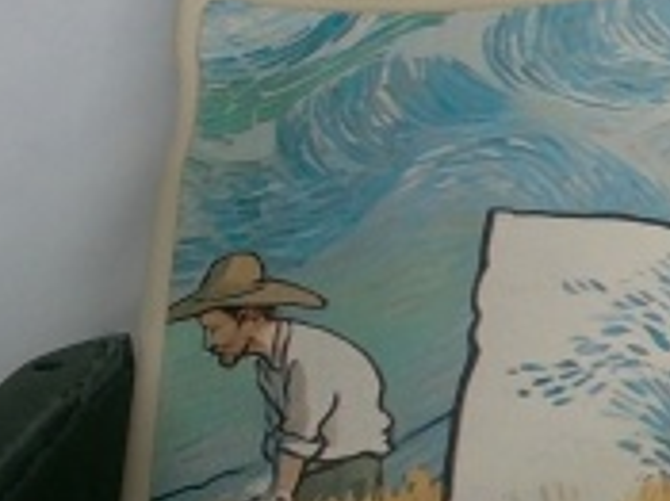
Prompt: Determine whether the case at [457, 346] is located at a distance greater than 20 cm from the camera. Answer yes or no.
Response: No.

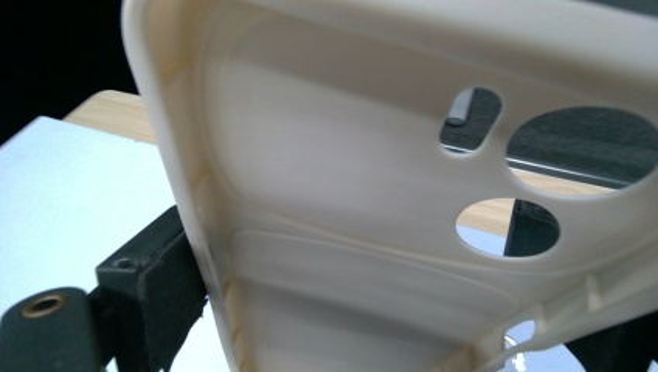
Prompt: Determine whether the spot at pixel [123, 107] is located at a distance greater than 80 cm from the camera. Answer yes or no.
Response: No.

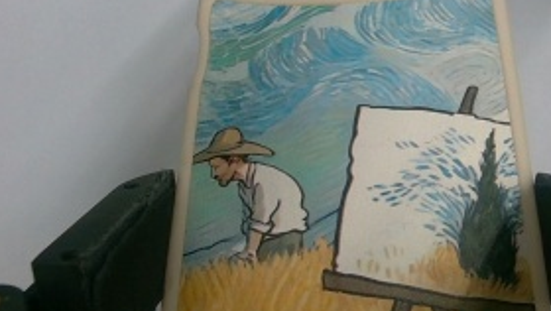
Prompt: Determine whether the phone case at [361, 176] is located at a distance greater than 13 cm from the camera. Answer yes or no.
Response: No.

